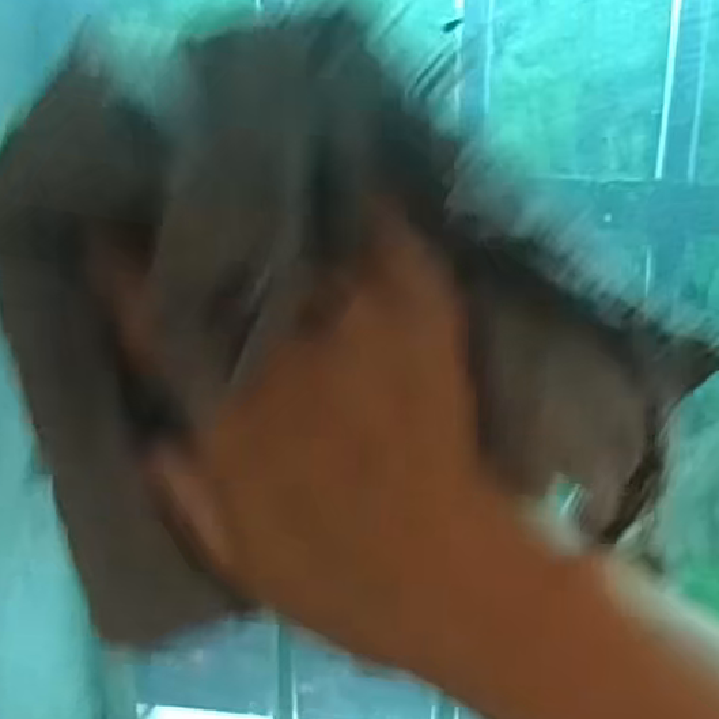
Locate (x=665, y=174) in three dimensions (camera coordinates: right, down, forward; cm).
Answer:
(15.5, -9.0, 46.7)

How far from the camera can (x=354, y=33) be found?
23.6 cm

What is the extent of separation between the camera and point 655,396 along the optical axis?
22.7cm

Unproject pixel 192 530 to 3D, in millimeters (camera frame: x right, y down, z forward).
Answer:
(-49, 51, 266)

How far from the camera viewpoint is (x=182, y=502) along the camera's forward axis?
0.266m

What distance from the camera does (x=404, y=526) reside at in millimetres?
236

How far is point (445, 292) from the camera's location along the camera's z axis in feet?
0.807

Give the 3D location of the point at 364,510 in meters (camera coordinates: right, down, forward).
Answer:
(0.002, 0.041, 0.241)

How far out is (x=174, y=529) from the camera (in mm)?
267

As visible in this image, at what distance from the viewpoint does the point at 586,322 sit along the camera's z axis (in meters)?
0.225

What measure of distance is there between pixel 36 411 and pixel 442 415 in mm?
117

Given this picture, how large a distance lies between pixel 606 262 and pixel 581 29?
11.2cm

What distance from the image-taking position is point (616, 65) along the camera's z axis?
46.9 cm

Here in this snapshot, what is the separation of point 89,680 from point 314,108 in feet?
1.482

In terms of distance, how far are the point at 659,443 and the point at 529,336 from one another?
4.4 centimetres

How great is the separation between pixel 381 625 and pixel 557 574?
5.1 cm

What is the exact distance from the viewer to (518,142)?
0.478 meters
